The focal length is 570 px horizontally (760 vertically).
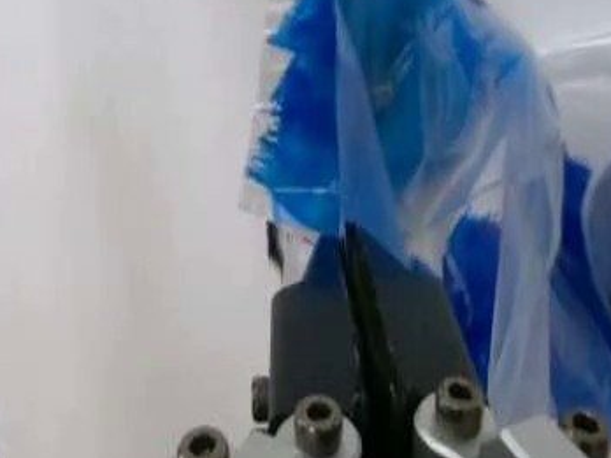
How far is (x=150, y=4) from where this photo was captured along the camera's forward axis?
460 millimetres

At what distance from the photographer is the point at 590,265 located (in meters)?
0.270

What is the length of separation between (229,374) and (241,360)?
0.019 m

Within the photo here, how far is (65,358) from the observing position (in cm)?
63.6

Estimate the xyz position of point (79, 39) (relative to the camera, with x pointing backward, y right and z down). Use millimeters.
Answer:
(-532, -212, -133)

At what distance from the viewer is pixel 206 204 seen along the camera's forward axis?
44.5cm

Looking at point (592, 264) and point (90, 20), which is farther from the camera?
point (90, 20)

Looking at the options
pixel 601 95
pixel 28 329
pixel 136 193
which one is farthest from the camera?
pixel 28 329

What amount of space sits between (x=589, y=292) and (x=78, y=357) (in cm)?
52.3

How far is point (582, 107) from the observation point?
26.6cm

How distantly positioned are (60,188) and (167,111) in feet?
0.664

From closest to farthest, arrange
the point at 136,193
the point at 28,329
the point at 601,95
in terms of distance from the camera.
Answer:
the point at 601,95
the point at 136,193
the point at 28,329

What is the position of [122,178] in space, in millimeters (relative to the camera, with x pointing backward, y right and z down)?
(-515, -167, -34)

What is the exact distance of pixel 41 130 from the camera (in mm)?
604

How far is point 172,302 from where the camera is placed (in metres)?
0.488

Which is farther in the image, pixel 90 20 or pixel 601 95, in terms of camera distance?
pixel 90 20

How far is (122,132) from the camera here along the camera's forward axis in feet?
1.661

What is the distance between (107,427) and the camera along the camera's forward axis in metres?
0.588

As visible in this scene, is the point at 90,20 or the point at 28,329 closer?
the point at 90,20

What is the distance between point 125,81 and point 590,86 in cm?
37.1

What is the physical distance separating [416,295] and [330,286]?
1.9cm

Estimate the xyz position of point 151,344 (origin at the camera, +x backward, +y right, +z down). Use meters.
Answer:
(-0.518, -0.142, 0.080)

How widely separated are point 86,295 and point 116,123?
15.7cm
